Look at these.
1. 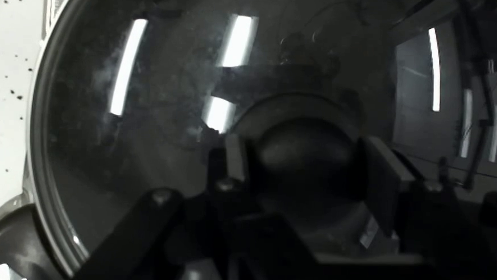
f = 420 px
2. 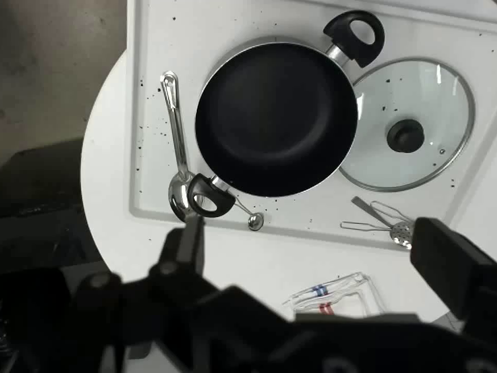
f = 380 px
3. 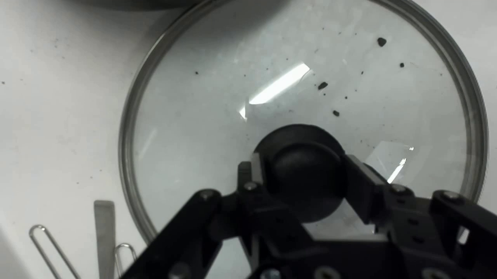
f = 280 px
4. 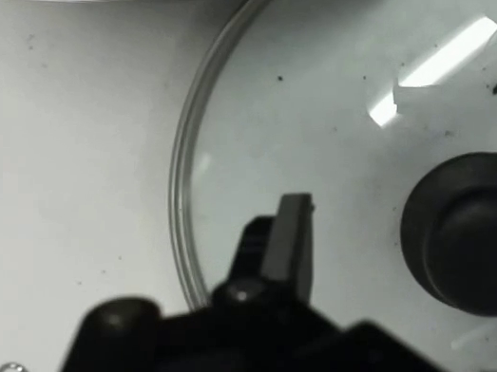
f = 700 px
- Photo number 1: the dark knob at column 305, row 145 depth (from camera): 15.7 cm
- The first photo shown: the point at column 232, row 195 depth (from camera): 12.3 cm
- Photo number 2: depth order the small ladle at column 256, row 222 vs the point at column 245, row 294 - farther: the small ladle at column 256, row 222
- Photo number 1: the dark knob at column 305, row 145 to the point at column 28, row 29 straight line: 27.0 cm
